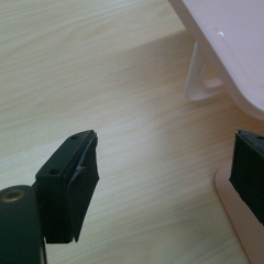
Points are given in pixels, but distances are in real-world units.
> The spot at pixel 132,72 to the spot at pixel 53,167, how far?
8.2 inches
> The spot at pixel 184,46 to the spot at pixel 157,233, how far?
8.2 inches
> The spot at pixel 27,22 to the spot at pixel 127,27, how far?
4.4 inches
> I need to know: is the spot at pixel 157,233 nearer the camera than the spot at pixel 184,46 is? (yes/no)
yes
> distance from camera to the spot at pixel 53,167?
2.9 inches
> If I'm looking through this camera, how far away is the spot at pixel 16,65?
10.2 inches
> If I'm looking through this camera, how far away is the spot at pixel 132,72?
10.5 inches
